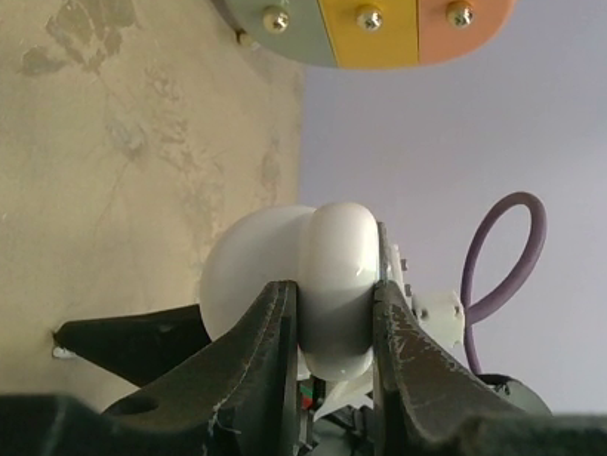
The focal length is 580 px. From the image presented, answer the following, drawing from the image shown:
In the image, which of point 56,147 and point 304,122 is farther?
point 304,122

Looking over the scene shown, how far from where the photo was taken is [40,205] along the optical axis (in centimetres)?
29.1

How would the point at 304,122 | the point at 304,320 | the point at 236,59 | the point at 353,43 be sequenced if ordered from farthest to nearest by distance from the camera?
the point at 304,122, the point at 236,59, the point at 353,43, the point at 304,320

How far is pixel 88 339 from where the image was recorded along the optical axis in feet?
0.99

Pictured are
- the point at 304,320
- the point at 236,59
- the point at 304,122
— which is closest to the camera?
the point at 304,320

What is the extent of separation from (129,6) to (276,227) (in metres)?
0.26

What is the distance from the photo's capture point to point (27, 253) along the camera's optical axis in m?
0.28

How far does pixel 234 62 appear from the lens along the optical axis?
1.821 ft

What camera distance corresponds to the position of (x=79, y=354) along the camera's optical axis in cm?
30.8

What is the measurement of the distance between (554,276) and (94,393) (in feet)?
2.14

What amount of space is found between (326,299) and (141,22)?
11.96 inches

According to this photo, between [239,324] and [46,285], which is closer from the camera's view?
[239,324]

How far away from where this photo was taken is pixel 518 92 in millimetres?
821

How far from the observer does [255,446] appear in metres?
0.09

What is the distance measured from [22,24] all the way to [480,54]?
2.325ft

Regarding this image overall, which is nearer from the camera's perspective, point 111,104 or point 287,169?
point 111,104

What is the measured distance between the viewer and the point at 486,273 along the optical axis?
0.81m

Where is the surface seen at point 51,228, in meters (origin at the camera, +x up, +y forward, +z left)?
(0.000, 0.300, 0.124)

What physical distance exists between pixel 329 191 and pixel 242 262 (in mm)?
691

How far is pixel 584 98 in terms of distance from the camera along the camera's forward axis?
805mm

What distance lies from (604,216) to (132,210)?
2.228 feet

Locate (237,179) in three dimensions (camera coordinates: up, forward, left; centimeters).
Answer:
(4.8, 57.8, 6.4)

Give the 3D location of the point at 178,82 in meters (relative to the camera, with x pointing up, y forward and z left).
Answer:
(0.109, 0.434, 0.092)
